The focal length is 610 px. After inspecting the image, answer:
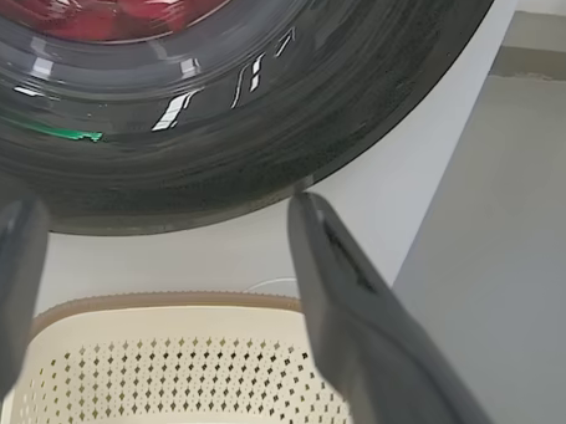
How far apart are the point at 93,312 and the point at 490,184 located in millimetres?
682

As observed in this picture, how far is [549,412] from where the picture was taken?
667mm

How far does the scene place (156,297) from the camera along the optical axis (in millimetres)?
491

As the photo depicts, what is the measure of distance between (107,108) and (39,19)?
0.084 meters

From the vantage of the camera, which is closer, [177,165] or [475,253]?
[177,165]

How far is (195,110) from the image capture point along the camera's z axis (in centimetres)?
38.4

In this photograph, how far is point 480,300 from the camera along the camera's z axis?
768 mm

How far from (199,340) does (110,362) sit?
0.075m

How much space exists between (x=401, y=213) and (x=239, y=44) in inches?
8.15

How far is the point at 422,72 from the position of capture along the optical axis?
15.10 inches

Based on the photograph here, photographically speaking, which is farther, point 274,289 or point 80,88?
point 274,289

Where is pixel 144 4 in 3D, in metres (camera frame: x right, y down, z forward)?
(-0.096, -0.145, 0.404)

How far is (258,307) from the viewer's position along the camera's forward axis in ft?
1.677

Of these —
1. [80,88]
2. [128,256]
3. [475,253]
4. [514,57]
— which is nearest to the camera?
[80,88]

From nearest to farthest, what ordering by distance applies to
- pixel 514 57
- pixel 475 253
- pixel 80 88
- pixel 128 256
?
pixel 80 88
pixel 128 256
pixel 475 253
pixel 514 57

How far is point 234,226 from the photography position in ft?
1.614

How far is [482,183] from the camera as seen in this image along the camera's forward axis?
0.965 metres

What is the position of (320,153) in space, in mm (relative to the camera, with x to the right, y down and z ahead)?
(24, -38, 403)

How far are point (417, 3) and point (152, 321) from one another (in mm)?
311

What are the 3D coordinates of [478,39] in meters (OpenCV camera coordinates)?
(0.134, -0.119, 0.427)

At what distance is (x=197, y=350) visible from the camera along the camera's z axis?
1.709ft

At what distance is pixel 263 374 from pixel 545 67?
1.035m

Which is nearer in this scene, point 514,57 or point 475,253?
point 475,253
